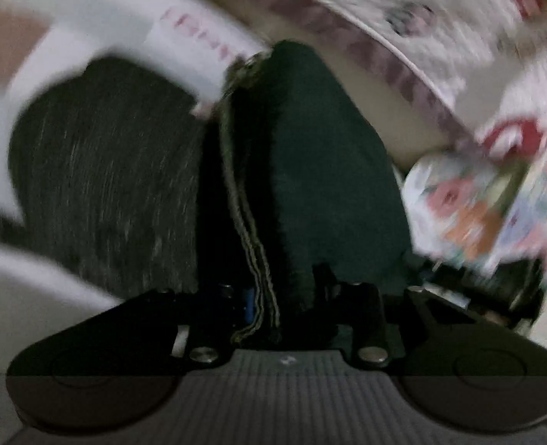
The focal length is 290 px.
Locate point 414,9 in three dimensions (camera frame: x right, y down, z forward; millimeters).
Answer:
(158, -244, 235)

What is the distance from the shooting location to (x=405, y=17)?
248 mm

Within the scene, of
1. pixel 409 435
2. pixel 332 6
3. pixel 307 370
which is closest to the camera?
pixel 409 435

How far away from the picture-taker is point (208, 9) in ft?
0.829

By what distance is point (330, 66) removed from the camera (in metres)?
0.324

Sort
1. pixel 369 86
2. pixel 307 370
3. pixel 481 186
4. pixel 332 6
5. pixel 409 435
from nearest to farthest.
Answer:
pixel 409 435 → pixel 307 370 → pixel 332 6 → pixel 369 86 → pixel 481 186

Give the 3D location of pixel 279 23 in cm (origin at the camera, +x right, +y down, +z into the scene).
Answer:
(0.4, -22.9, 27.7)

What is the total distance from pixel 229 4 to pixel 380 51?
189mm

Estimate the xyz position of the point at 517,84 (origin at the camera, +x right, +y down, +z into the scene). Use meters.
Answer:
(0.352, -0.198, 0.269)

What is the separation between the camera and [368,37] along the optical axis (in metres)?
0.278

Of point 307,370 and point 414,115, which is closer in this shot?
point 307,370

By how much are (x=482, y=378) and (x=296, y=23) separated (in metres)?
0.351

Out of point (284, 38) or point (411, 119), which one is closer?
point (284, 38)

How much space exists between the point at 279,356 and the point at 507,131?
491mm

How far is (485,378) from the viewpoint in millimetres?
44

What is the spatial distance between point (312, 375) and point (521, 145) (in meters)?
0.529

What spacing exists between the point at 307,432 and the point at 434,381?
1.15 inches

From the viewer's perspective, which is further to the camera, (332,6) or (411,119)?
(411,119)

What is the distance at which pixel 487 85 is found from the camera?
28.8cm

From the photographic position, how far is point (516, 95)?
282 mm

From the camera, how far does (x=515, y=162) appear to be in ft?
1.210

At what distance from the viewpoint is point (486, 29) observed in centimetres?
22.5

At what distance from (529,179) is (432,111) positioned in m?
0.269
